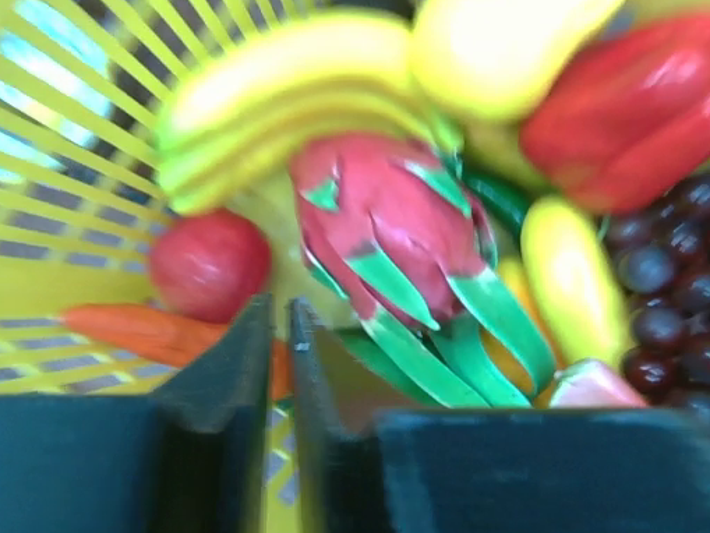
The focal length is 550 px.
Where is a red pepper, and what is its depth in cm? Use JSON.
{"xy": [624, 126], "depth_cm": 22.3}
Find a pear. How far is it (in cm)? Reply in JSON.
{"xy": [502, 21], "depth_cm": 23.2}
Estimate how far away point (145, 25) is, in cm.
24.0
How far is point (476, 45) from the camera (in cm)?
23.8
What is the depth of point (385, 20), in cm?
27.6
